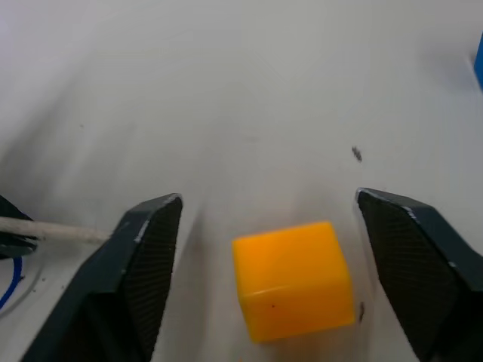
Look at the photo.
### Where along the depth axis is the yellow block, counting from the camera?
83 millimetres

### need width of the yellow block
32 millimetres

